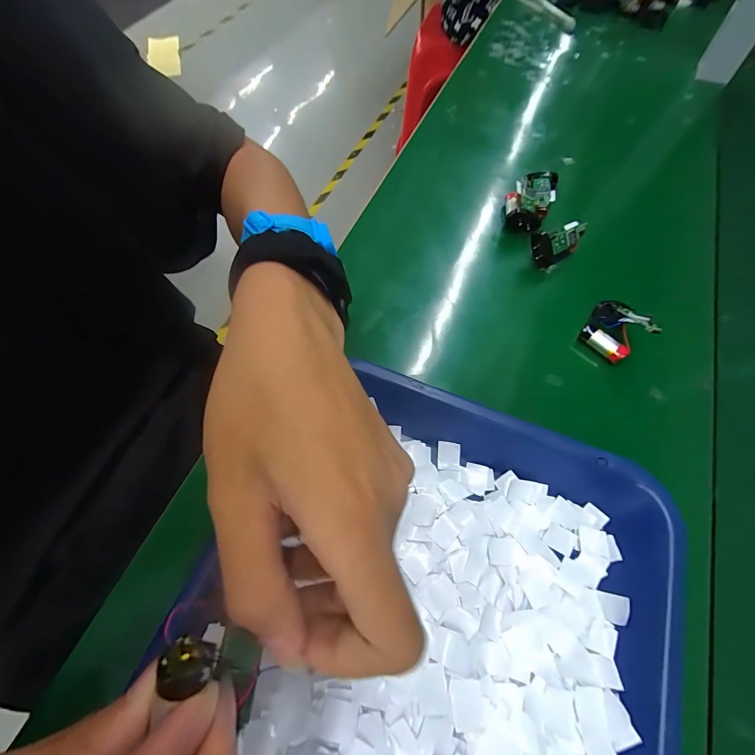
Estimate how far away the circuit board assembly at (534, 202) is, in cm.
36.1
